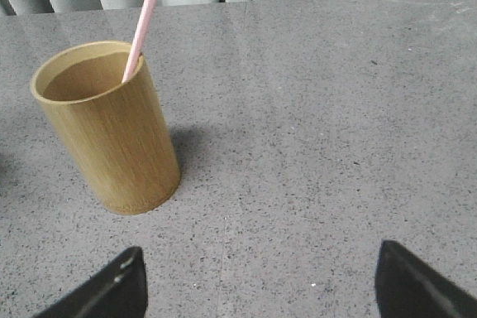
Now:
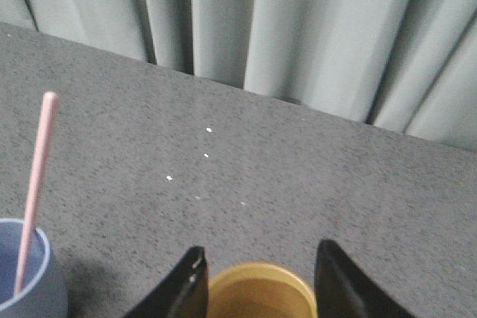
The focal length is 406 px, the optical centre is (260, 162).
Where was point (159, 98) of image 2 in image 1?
[25, 35]
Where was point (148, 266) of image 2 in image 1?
[38, 140]
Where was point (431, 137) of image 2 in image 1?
out of view
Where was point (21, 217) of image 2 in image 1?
out of view
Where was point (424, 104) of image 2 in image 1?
out of view
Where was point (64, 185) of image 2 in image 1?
out of view
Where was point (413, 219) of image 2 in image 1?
[266, 49]
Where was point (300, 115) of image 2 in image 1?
[159, 12]
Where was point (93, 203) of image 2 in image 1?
out of view
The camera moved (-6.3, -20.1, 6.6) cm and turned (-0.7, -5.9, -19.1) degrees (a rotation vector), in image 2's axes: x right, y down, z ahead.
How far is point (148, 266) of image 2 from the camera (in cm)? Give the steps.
Same point in image 1: (38, 140)
Lens distortion: small
With the camera's turn undone = (38, 140) rotated by (0.7, 5.9, 19.1) degrees = (108, 75)
Shift in y = 75 - 266 = -191 px
Pixels from centre = 75 - 162 = -87 px
Depth = (focal length * move down - pixels from centre * move ahead) / shift = (406 * (-20.1) - (-87) * 6.6) / (-191) = (-8160.6 - (-574.2)) / (-191) = -7586.4 / (-191) = 39.7 cm
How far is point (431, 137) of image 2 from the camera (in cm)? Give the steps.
Same point in image 1: out of view, so can't triangulate
Depth by eye ≈ 56.0 cm
